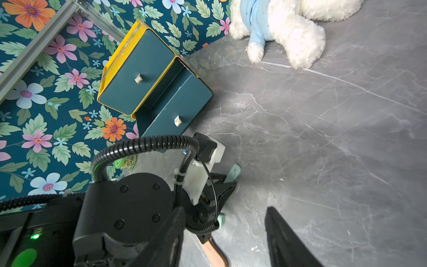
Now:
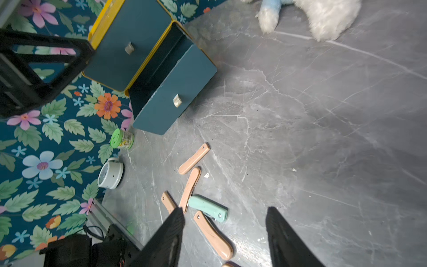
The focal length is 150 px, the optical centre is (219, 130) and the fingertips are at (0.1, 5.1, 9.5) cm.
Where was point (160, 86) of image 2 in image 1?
[163, 109]
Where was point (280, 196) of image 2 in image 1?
[270, 204]
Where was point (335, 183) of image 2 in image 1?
[316, 189]
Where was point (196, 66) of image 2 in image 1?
[195, 91]
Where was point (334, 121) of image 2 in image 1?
[313, 134]
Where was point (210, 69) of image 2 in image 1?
[207, 93]
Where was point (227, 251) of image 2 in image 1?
[222, 265]
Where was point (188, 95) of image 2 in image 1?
[187, 116]
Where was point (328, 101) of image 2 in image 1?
[307, 117]
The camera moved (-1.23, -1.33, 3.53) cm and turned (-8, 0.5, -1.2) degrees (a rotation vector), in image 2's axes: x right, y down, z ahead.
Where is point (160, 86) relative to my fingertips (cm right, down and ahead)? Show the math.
Match in image 1: (163, 109)
Lens distortion: small
With the camera's turn undone = (163, 109) rotated by (8, -0.5, 1.2) degrees = (160, 86)
Parallax in x = 160 - 160 = 0 px, too small to triangulate
Depth ≈ 26.1 cm
Right of the camera ≈ -10.4 cm
Down from the camera ≈ -7.1 cm
Offset = (right, down, depth) - fingertips = (-10.4, -7.1, 26.1) - (0.1, 5.1, 9.5) = (-10.5, -12.2, 16.6) cm
Would closing now pinch that exact spot? no
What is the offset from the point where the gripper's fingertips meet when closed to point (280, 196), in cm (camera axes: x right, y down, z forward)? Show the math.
Match in image 1: (270, 204)
Lens distortion: small, but non-square pixels can throw off triangulation
Depth ≈ 23.5 cm
Right of the camera ≈ 9.5 cm
Down from the camera ≈ 9.7 cm
Offset = (right, down, depth) - fingertips = (9.5, 9.7, 23.5) - (0.1, 5.1, 9.5) = (9.4, 4.6, 14.0) cm
Would closing now pinch that exact spot? no
